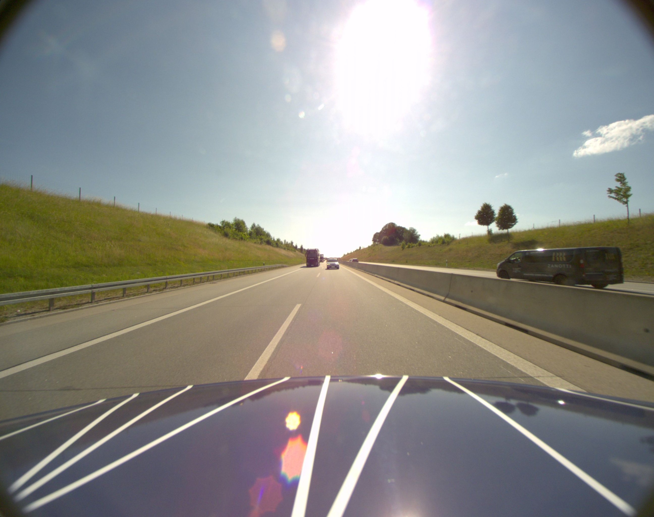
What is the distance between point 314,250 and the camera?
46.9 meters

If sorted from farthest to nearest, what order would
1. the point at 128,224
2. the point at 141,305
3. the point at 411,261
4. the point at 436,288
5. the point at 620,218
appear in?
the point at 411,261
the point at 620,218
the point at 128,224
the point at 141,305
the point at 436,288

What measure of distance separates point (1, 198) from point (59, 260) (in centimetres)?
839

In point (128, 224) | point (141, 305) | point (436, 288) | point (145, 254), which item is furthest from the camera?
point (128, 224)

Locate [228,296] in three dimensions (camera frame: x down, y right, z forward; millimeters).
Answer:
(1686, -4714, 10851)

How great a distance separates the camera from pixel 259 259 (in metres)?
41.7

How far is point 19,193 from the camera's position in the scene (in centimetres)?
1640

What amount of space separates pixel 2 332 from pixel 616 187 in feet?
130

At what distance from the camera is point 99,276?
1184 cm

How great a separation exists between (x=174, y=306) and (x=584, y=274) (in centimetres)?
1698

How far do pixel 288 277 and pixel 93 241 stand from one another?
13.5 meters

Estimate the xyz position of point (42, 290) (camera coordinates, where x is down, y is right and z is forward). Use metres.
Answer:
(1.13, -11.08, 8.89)

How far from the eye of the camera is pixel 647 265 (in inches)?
306

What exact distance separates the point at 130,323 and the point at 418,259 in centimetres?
5461

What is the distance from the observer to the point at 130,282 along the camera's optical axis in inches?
496

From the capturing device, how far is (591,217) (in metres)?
27.2

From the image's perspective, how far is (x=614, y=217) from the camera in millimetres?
24230

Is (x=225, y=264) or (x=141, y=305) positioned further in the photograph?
(x=225, y=264)

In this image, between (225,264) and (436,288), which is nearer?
(436,288)

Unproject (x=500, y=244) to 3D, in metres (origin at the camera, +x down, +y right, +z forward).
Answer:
(-2.35, 24.70, 32.98)

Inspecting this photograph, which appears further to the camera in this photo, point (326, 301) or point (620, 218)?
point (620, 218)

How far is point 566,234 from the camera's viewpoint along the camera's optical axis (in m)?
26.0

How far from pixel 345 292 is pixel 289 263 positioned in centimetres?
5067
